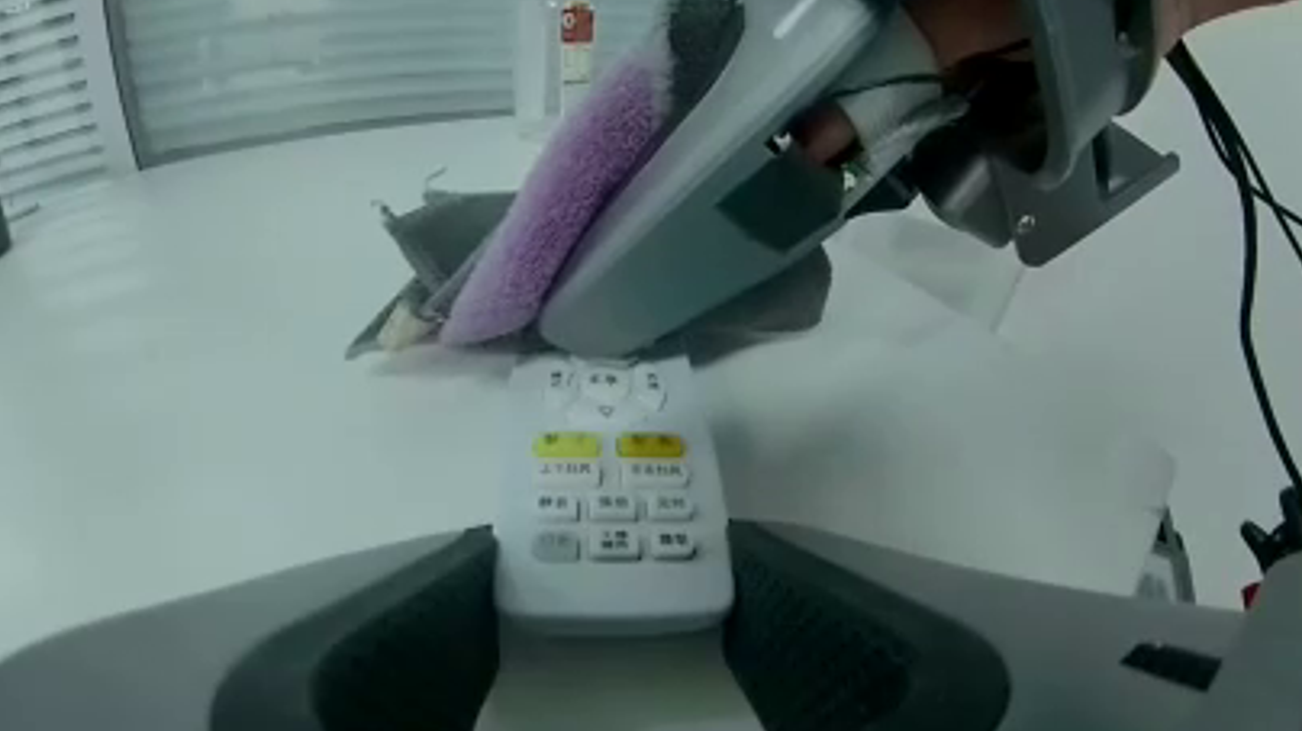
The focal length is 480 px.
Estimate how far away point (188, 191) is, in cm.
30.6
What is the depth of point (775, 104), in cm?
7.3
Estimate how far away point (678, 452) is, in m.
0.101
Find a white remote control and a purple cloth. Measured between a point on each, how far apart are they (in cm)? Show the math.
White remote control: at (613, 500), depth ≈ 9.4 cm
Purple cloth: at (607, 140), depth ≈ 9.8 cm
Offset across the image ≈ 7.4 cm
Depth offset = 9.8 - 9.4 = 0.4 cm
Straight-line distance = √(offset across the image² + depth offset²) = √(7.4² + 0.4²) = 7.4 cm
